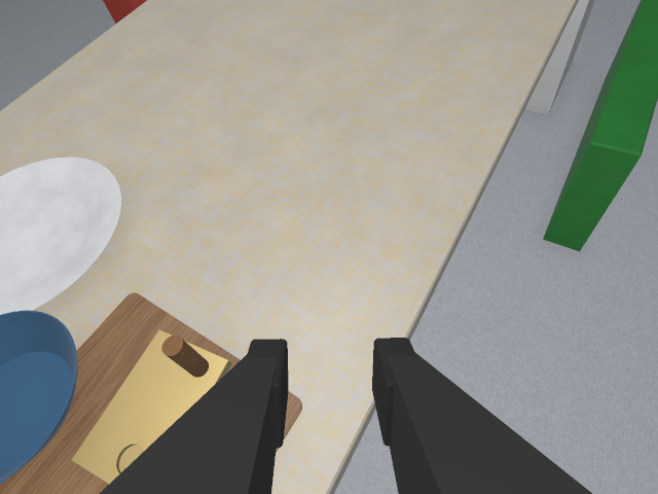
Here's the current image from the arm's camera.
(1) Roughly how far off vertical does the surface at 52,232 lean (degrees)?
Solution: ~90 deg.
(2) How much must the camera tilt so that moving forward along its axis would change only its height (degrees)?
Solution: ~34 deg.
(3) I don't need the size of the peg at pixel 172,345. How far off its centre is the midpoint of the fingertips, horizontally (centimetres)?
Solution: ~17.9 centimetres.
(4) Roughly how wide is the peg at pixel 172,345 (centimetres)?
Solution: ~1.8 centimetres.
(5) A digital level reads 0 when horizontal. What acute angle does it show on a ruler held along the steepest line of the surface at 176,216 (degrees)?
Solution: ~0 deg.
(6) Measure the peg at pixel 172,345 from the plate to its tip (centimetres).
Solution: ~5.8 centimetres.
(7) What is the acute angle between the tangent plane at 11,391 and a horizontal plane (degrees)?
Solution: ~0 deg.
